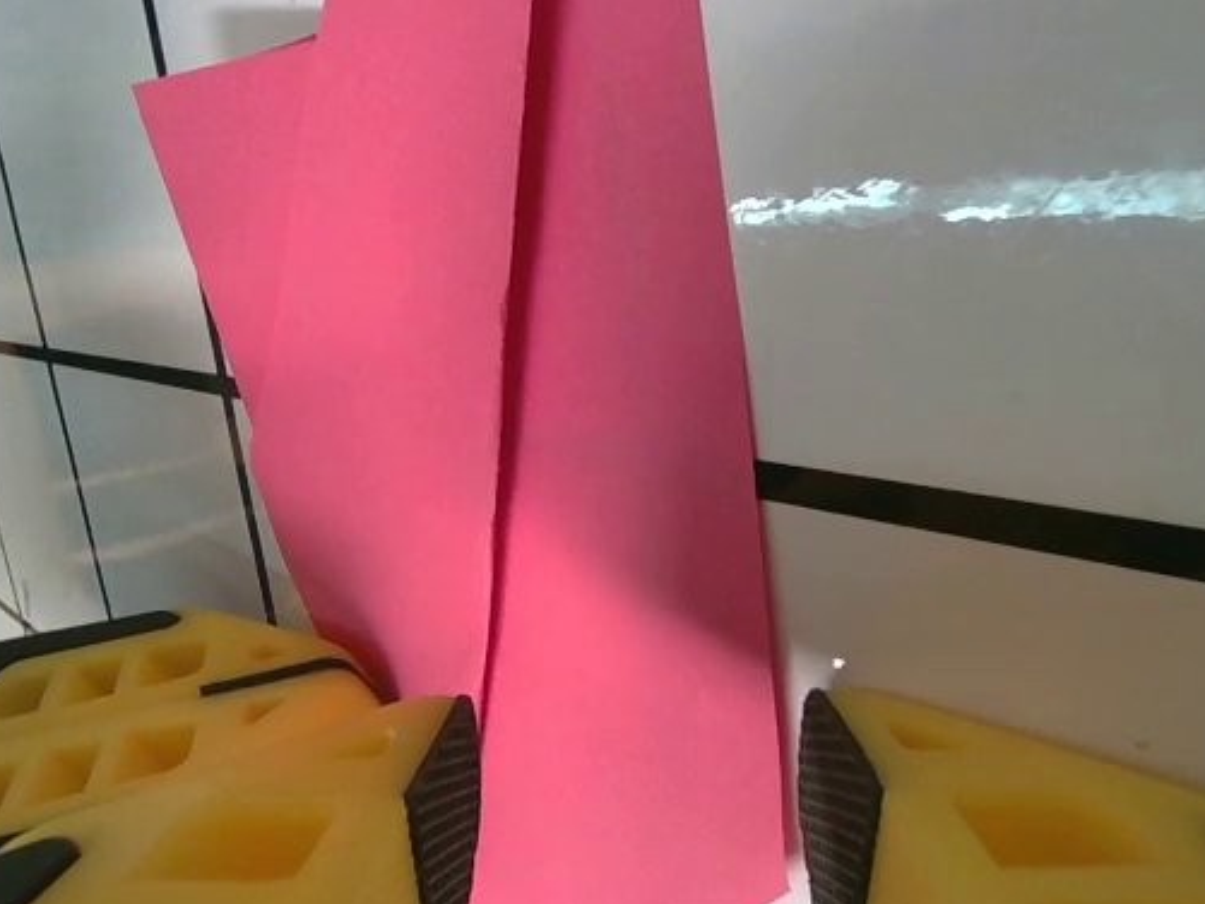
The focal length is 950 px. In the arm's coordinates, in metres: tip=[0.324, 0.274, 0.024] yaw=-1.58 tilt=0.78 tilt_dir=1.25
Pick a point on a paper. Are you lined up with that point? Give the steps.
Paper: pixel (573, 525)
Where the gripper would land if it went straight down: (714, 692)
Error right in the picture ~ -0.020 m
Error up in the picture ~ 0.014 m
Picture right, in the arm's axes = (cos(yaw), sin(yaw)) = (cos(-1.58), sin(-1.58)) = (-0.009, -1.000)
Picture up, in the arm's axes = (-sin(yaw), cos(yaw)) = (1.000, -0.009)
Move = error right * picture right + error up * picture up = -0.020 * (-0.009, -1.000) + 0.014 * (1.000, -0.009) = (0.014, 0.020) m
Goal = tip + move = (0.324, 0.274) + (0.014, 0.020) = (0.338, 0.294) m
Length of the move = sqrt(0.014**2 + 0.020**2) = 0.024 m
Lined up (within 0.02 m)? 0.024 >= 0.02, so no
